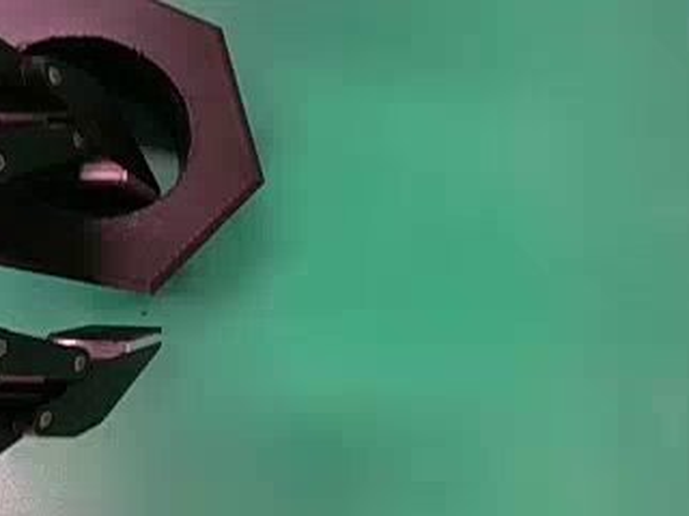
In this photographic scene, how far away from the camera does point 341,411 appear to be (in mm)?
220

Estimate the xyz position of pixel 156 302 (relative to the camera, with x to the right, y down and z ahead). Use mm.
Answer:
(-77, 18, 192)

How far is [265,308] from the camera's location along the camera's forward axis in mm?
207

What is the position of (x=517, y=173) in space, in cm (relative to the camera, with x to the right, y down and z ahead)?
(9.7, -4.8, 26.0)

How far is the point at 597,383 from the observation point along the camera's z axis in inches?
11.27

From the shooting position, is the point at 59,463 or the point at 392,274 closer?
the point at 59,463

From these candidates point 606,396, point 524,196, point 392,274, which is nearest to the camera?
point 392,274

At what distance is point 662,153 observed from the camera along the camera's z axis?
1.015 ft

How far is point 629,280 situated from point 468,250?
0.13 metres

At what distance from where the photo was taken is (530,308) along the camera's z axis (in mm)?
265

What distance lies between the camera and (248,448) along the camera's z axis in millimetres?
204

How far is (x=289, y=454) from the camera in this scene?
0.21 metres

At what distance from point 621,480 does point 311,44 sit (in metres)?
0.32

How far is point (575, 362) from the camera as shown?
0.28m

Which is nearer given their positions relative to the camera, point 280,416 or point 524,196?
point 280,416

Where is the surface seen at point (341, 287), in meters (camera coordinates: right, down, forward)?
(-0.001, 0.014, 0.219)

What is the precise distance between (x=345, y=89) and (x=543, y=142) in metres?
0.12

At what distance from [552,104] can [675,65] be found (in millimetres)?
123

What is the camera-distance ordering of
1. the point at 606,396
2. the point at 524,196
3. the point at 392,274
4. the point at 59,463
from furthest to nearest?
the point at 606,396 → the point at 524,196 → the point at 392,274 → the point at 59,463

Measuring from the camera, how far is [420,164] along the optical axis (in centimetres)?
23.6

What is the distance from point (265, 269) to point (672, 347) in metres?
0.29

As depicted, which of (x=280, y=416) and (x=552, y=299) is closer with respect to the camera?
(x=280, y=416)

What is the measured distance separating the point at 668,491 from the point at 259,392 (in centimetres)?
30.1
